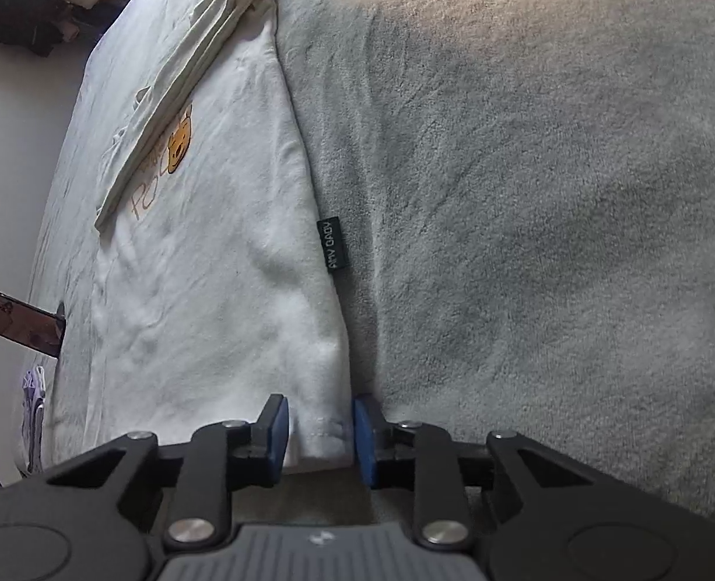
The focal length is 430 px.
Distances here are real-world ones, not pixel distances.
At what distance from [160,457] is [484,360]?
3.63 inches

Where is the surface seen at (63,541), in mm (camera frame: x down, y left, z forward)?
(34, 39, 42)

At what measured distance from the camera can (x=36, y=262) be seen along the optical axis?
1.10 meters

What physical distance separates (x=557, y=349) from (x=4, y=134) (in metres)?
2.52

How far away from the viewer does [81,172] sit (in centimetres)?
77.1

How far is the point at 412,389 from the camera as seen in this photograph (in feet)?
0.46

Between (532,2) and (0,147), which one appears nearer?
(532,2)

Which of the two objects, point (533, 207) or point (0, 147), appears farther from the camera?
point (0, 147)

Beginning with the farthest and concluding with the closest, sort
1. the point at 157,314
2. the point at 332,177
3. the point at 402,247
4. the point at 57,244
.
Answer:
the point at 57,244
the point at 157,314
the point at 332,177
the point at 402,247

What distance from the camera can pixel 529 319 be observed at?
0.12 meters

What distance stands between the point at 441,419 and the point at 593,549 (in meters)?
0.08

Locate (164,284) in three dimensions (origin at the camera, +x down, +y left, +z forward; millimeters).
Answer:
(-5, 140, 294)

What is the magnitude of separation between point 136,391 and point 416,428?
268mm

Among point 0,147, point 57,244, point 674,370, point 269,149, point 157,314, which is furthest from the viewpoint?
point 0,147

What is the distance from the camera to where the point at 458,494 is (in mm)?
67

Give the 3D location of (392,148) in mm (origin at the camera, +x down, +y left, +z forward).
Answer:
(-57, -15, 168)

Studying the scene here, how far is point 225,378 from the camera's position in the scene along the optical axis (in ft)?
0.70

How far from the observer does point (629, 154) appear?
0.332 ft

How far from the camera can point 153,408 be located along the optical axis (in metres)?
0.27

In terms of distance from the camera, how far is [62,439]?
47.7 centimetres

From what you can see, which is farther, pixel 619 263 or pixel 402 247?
pixel 402 247

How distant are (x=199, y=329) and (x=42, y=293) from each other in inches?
36.11

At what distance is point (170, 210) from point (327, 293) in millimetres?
212
